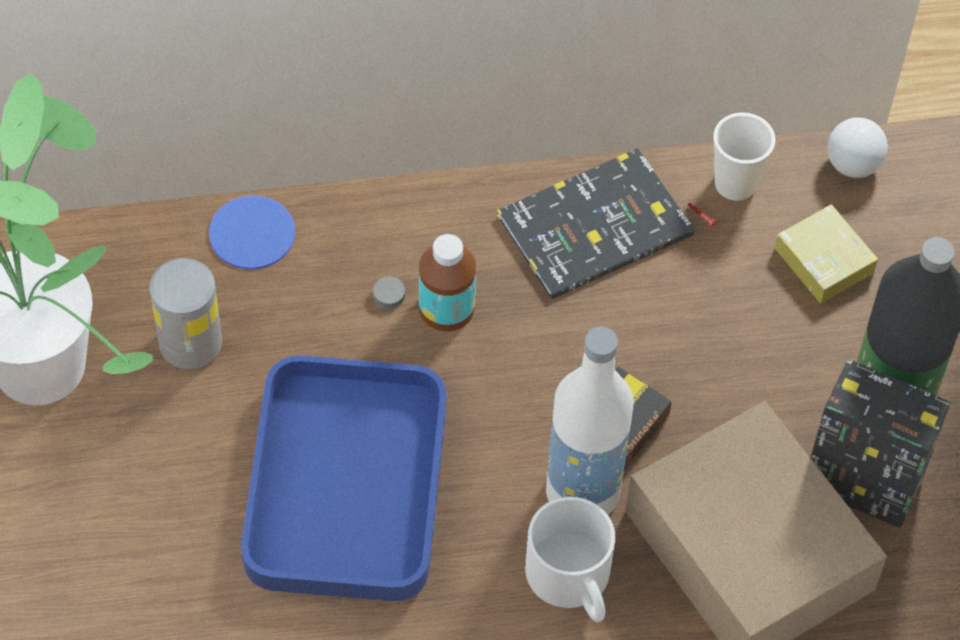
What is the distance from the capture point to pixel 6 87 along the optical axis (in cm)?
313.1

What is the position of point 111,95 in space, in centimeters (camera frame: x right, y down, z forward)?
(-45.7, -27.9, 317.6)

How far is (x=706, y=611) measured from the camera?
2535mm

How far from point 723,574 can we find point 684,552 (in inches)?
1.80

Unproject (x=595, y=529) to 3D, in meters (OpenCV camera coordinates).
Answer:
(0.116, 0.210, 2.566)

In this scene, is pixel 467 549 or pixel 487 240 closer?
pixel 467 549

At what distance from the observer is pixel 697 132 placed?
343.2 cm

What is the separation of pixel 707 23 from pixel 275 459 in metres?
0.931

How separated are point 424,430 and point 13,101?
56.9cm

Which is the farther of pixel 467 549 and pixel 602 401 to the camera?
pixel 467 549

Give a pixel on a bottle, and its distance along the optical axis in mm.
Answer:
[591,427], 2442 mm

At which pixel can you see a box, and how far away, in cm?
(877, 441), 249.6 cm

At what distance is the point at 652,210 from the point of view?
2.792 metres

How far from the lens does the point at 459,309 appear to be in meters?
2.687

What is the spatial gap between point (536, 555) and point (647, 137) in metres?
1.052

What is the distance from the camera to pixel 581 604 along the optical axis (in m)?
2.555

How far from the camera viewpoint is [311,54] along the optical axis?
3163 mm

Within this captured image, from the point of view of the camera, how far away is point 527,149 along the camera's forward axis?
3408 mm
